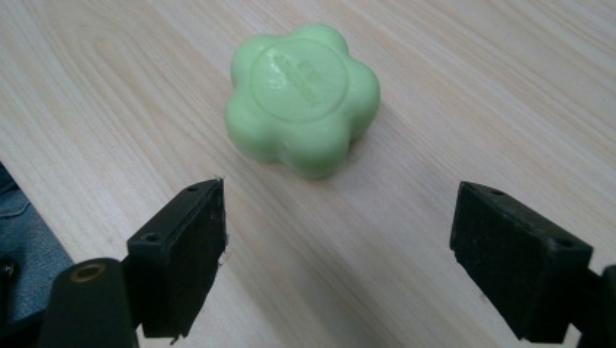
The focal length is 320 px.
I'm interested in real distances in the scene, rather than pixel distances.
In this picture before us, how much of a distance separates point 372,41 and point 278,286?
5.34 inches

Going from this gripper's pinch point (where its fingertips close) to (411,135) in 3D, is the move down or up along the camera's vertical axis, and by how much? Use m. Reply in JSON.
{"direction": "up", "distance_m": 0.026}

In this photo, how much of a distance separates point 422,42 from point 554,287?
0.146 metres

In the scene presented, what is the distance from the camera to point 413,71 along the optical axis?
168mm

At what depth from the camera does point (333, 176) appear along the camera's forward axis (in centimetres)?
15.0

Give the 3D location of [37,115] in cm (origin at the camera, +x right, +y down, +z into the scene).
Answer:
(-13.5, -2.9, 15.6)

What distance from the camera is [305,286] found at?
0.136m

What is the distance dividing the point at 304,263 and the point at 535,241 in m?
0.092

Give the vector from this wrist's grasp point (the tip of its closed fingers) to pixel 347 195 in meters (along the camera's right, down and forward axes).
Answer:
(0.010, 0.003, 0.035)

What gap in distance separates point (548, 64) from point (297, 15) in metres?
0.140

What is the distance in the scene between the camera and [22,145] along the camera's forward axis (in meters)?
0.151

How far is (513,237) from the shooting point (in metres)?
0.071

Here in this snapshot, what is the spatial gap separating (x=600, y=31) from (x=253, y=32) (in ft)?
0.639

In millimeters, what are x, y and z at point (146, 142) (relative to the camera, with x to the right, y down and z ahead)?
(-79, -15, 153)

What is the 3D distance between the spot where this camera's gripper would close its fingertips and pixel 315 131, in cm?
2.4

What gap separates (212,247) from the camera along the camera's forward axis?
8.5 cm

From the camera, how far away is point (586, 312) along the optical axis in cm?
6.1

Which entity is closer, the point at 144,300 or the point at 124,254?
the point at 144,300

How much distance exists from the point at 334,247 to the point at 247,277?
0.132 ft

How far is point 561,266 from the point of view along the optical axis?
62 mm

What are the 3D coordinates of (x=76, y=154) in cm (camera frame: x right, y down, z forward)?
(-11.1, -0.9, 15.1)

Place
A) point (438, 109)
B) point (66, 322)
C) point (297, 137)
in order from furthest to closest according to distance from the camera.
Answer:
point (438, 109), point (297, 137), point (66, 322)

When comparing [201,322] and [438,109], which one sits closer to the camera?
[201,322]

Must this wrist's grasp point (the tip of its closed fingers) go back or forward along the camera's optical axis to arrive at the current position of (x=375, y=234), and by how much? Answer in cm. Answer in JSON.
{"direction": "forward", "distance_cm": 3.0}

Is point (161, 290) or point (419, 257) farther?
point (419, 257)

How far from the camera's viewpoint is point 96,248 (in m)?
0.138

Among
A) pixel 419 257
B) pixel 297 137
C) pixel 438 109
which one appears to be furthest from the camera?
pixel 438 109
